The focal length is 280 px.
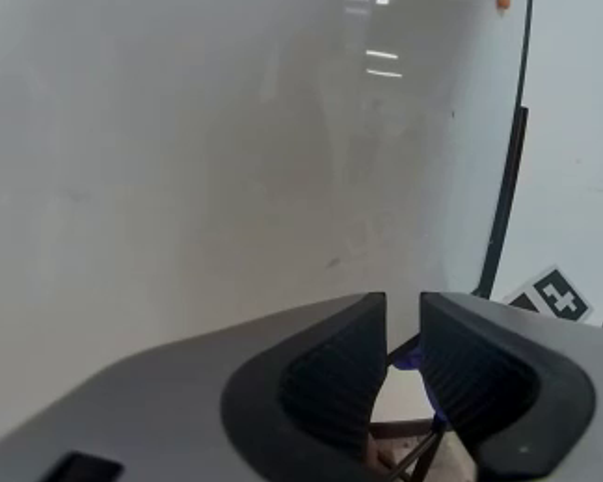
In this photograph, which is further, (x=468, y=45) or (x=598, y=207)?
(x=598, y=207)

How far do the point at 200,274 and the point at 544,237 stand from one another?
2.858 ft

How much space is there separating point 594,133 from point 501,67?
619 millimetres

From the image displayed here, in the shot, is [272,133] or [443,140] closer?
[272,133]

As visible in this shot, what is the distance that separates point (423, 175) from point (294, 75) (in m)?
0.161

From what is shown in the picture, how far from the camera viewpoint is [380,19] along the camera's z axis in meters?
0.163

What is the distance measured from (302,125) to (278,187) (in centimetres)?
4.3

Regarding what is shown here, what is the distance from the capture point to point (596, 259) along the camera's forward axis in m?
0.635

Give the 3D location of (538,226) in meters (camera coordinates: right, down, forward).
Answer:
(0.657, -0.001, 0.617)

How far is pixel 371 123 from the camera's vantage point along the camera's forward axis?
20.0cm

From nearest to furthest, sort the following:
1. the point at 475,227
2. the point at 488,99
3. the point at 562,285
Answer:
the point at 562,285 < the point at 488,99 < the point at 475,227

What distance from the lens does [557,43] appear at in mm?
396

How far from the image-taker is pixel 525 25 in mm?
242

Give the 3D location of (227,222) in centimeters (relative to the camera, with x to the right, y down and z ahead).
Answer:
(-4.5, -1.0, 18.2)

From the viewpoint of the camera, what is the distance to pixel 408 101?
0.678 ft

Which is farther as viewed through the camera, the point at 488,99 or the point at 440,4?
the point at 488,99

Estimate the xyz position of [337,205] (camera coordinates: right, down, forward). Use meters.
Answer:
(0.027, -0.026, 0.216)

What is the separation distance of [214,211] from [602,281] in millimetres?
1222

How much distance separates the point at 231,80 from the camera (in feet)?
0.483

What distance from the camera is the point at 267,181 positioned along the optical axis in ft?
0.599

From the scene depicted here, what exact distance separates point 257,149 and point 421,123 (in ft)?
0.502

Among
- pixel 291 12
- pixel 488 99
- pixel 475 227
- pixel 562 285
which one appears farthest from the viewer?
pixel 475 227

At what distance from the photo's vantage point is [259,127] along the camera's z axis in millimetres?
165
